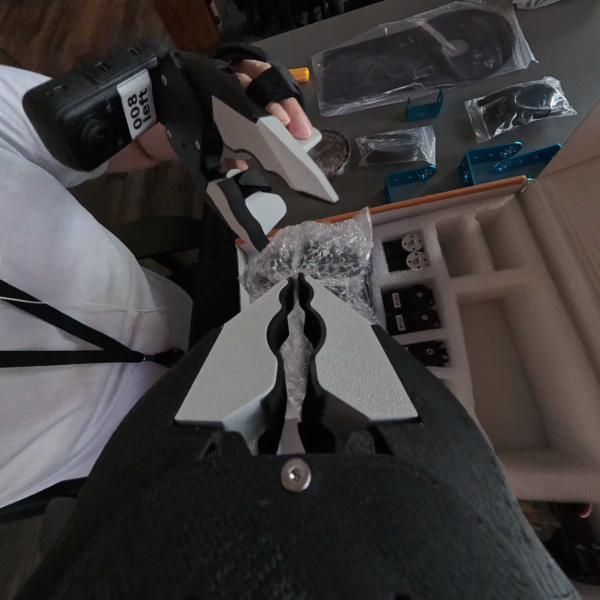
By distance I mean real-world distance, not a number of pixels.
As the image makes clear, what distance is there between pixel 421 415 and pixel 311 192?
0.13 m

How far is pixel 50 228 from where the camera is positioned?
0.873ft

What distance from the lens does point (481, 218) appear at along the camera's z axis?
245mm

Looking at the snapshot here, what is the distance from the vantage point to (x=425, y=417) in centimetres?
6.5

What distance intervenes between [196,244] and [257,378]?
1.705 ft

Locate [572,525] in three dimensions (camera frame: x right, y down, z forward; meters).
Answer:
(0.191, 0.159, 0.177)

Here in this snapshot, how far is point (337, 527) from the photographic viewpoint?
0.142 feet

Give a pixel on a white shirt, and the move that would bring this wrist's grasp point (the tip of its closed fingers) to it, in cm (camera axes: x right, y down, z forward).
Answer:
(65,259), offset (-25.2, -3.0, 11.8)

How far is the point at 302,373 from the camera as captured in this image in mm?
173

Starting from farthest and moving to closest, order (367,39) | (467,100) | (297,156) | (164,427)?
(367,39) > (467,100) > (297,156) > (164,427)

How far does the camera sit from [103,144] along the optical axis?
0.17 m

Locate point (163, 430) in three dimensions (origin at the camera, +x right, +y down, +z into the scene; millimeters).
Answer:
(-34, 32, 62)

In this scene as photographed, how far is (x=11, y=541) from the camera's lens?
1.12m

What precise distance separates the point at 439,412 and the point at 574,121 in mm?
471

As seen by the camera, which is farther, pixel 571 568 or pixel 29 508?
pixel 29 508

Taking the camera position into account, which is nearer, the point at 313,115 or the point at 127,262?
the point at 127,262

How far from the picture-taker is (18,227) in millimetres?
242

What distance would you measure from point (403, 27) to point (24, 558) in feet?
7.15
